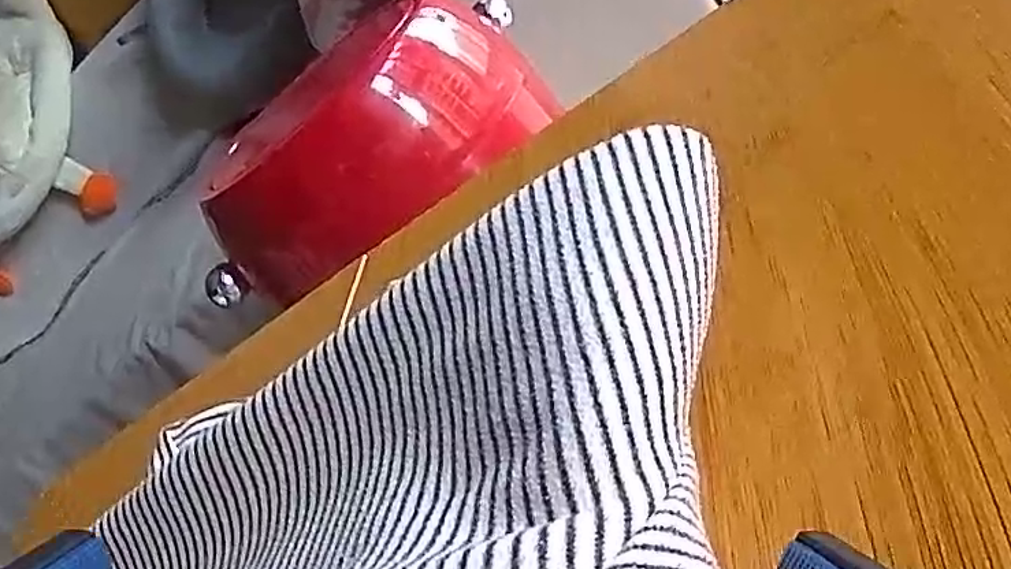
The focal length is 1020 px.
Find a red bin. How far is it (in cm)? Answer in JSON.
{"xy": [424, 90], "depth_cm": 63.7}
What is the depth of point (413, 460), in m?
0.20
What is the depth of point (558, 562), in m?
0.15
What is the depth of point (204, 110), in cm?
156.3
